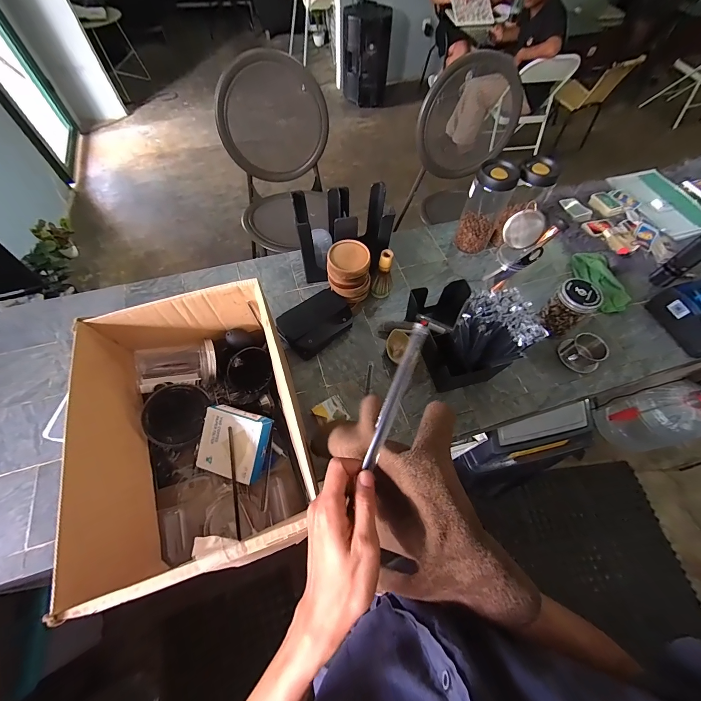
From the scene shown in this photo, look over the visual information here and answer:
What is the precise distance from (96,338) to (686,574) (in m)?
2.466

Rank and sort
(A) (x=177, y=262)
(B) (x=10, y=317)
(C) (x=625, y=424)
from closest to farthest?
(B) (x=10, y=317) < (C) (x=625, y=424) < (A) (x=177, y=262)

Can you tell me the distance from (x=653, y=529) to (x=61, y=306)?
2.563 m

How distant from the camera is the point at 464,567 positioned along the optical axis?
305 mm

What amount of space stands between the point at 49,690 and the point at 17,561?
613 millimetres

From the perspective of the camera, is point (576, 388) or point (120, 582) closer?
point (120, 582)

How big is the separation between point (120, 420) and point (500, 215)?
3.456ft

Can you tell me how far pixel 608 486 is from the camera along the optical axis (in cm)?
160.4

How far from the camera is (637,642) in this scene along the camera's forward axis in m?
1.305

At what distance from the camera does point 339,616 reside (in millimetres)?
260

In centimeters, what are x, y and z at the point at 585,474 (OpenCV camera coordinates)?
(121.5, 64.4, 161.7)

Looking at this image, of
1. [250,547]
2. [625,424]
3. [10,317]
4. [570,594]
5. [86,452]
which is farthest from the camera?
[625,424]

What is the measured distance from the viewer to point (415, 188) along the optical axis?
1523 millimetres

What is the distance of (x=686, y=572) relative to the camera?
1.477 meters

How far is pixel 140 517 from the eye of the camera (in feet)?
1.517

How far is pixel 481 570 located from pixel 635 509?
6.256ft

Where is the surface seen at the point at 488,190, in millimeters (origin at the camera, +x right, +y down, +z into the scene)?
(354, -409, 799)

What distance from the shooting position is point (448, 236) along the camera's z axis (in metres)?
0.992

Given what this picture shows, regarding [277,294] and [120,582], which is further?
[277,294]

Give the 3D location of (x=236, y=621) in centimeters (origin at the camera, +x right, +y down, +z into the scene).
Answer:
(-42.4, 101.0, 116.3)

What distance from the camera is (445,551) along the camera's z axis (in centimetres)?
29.9

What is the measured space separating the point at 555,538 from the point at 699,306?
1.233 m

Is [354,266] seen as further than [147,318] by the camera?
Yes
